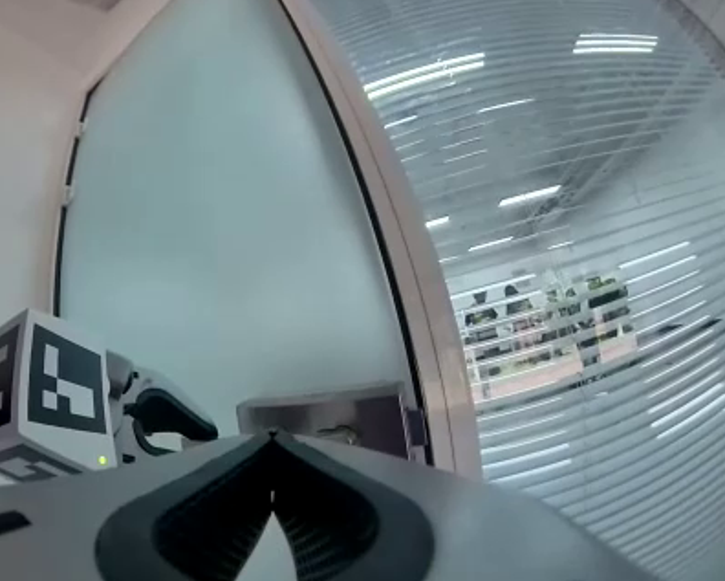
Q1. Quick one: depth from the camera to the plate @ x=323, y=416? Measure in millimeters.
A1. The camera is 233 mm from the plate @ x=323, y=416.

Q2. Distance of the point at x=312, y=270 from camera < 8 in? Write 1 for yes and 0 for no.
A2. 0

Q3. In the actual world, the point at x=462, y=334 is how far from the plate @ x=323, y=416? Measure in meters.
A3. approx 0.186 m

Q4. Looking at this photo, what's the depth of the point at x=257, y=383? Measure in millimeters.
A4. About 363 mm.

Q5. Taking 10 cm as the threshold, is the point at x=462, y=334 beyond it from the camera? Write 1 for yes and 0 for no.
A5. 1

